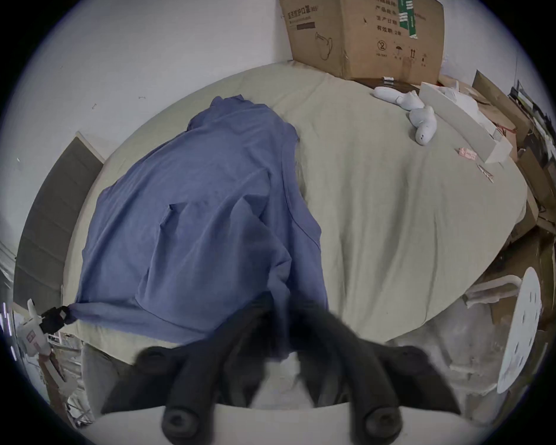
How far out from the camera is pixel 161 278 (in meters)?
0.181

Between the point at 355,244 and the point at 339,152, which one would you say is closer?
the point at 355,244

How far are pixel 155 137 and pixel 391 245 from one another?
0.726 meters

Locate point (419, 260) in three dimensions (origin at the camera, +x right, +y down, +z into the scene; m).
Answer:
(0.146, 0.038, 0.130)

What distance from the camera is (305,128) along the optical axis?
0.260 m

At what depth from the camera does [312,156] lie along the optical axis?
0.735 feet

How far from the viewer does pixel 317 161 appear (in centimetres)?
21.7

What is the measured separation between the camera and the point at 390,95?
0.267m

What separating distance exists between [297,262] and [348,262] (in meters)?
0.050

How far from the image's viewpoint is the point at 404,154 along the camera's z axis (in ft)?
0.652

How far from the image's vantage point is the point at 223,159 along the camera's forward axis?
26.0 cm

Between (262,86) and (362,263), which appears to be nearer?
(362,263)

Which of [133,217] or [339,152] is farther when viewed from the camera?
[133,217]

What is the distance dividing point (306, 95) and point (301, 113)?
0.108 meters

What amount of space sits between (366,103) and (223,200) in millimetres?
368

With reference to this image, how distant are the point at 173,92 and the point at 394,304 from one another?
1.248m

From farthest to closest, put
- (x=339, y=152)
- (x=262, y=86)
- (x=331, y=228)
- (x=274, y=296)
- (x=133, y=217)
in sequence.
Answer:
1. (x=262, y=86)
2. (x=133, y=217)
3. (x=339, y=152)
4. (x=331, y=228)
5. (x=274, y=296)

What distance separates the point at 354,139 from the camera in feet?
0.747

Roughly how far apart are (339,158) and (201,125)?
12.79 inches

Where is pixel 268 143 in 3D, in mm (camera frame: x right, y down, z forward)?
(-15, -125, 248)

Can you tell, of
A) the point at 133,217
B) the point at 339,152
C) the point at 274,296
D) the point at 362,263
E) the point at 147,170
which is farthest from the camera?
the point at 147,170

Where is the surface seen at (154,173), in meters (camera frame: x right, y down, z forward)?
(-0.279, -0.111, 0.305)

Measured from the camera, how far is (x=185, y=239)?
0.203 m
